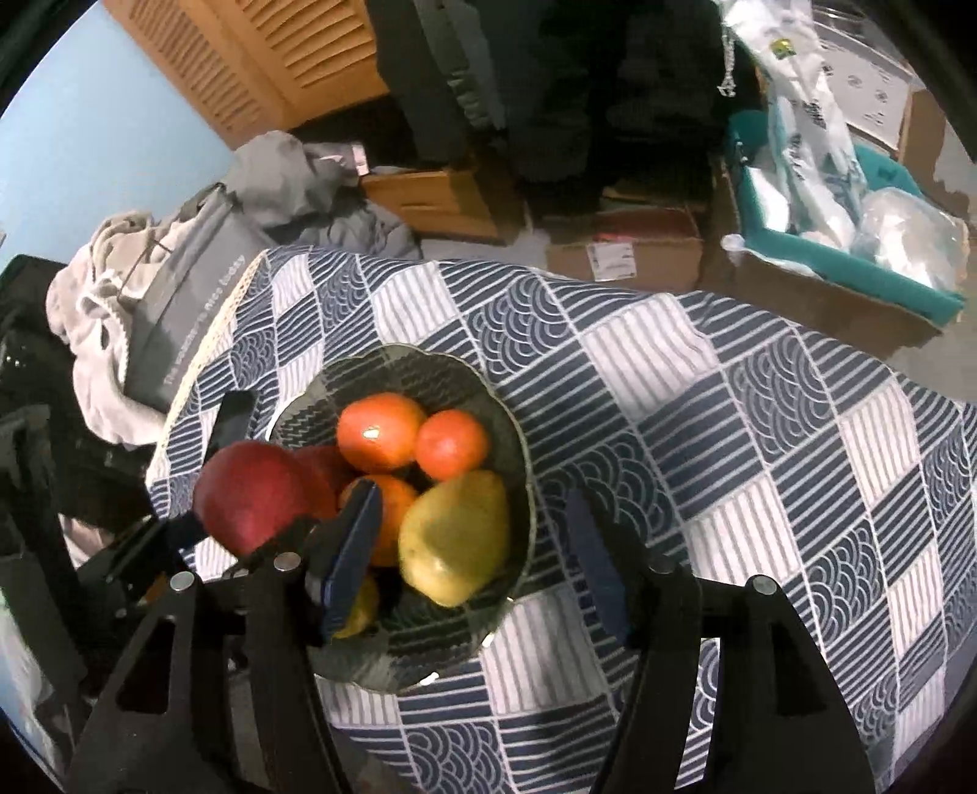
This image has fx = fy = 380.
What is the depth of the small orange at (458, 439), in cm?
23.9
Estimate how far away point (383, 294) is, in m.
0.336
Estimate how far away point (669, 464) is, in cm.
19.3
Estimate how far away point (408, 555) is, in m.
0.183
